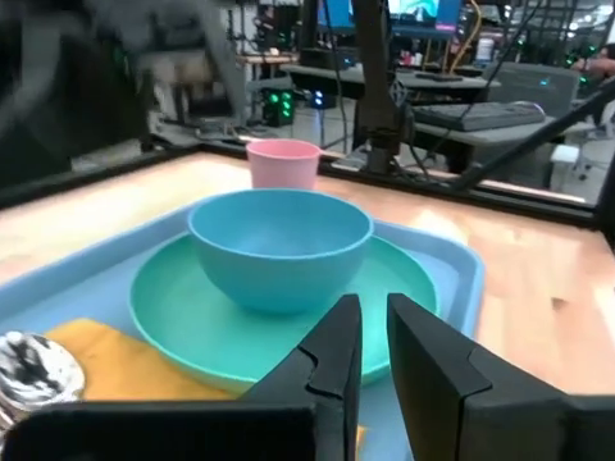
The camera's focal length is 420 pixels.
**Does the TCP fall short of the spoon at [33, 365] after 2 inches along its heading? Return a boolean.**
true

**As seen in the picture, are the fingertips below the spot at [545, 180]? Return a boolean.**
true

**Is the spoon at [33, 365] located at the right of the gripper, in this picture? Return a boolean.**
false

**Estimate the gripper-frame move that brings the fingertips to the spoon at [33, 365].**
7.7 inches to the left, 4.3 inches down, 4.5 inches forward

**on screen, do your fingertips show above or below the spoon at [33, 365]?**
above

